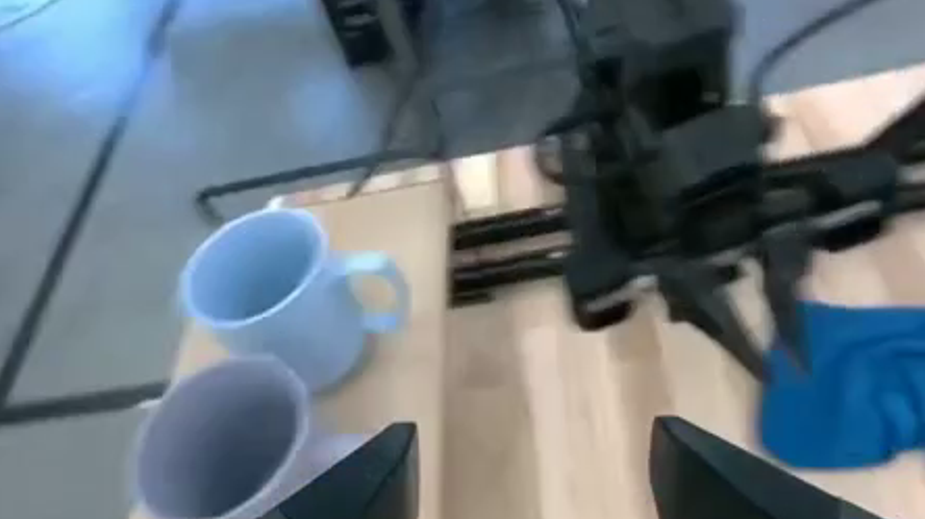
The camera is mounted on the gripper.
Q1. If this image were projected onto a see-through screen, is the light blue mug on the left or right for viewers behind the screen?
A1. right

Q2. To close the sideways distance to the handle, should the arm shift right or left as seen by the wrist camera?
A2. left

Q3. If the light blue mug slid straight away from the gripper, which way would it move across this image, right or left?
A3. left

